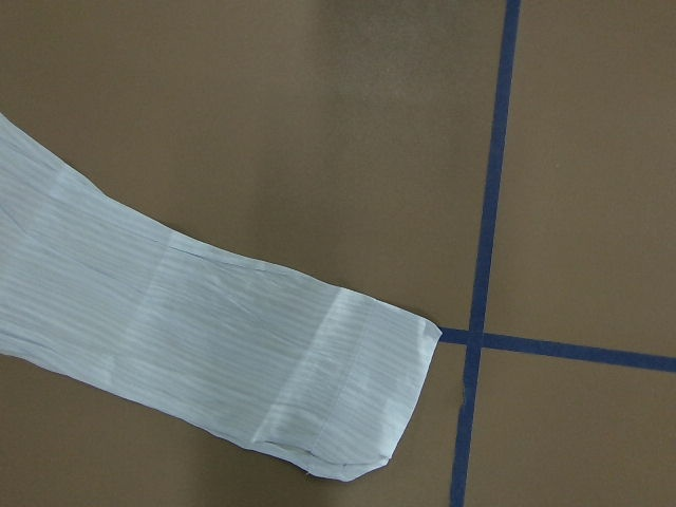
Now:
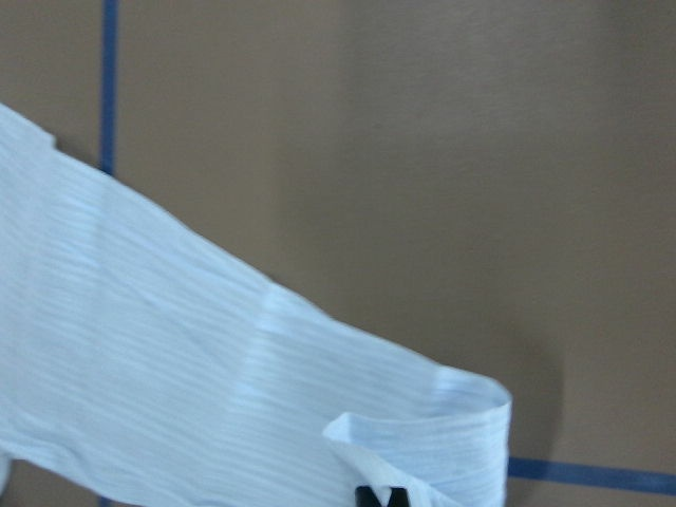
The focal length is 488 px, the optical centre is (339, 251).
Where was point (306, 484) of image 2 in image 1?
out of view
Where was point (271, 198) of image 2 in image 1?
out of view
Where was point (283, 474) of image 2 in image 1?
out of view
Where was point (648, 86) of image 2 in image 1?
[196, 79]
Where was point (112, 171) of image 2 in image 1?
out of view
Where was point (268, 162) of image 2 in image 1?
out of view
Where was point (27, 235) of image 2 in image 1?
out of view
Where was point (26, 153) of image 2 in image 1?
out of view
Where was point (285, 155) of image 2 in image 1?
out of view
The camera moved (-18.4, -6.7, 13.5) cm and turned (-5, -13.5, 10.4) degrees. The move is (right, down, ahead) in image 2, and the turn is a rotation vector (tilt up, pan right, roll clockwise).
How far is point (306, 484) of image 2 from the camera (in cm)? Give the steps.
Same point in image 1: out of view, so can't triangulate
Depth ≈ 26.0 cm
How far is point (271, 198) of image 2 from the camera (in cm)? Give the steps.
Same point in image 1: out of view, so can't triangulate
Depth ≈ 27.2 cm
